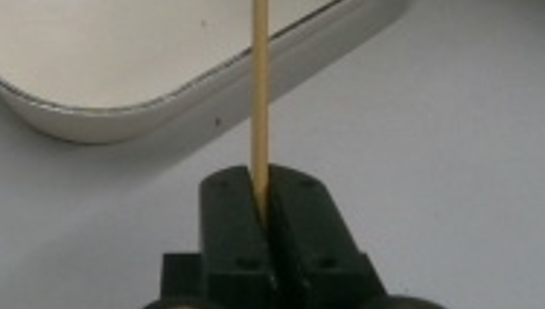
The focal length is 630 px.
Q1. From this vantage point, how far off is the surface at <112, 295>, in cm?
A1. 12.8 centimeters.

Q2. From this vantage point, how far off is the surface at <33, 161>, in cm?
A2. 14.4 centimeters.

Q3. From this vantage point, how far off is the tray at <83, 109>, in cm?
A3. 13.4 centimeters.

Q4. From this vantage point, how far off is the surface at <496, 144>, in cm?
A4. 18.6 centimeters.

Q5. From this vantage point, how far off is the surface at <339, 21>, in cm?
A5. 20.6 centimeters.

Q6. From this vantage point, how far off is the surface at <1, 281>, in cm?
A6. 12.4 centimeters.

